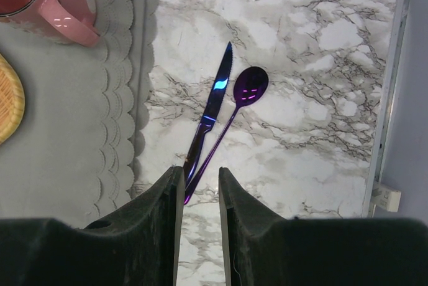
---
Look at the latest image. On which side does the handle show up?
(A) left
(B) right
A
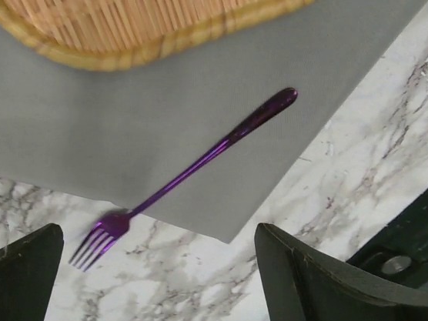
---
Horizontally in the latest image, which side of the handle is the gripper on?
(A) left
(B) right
A
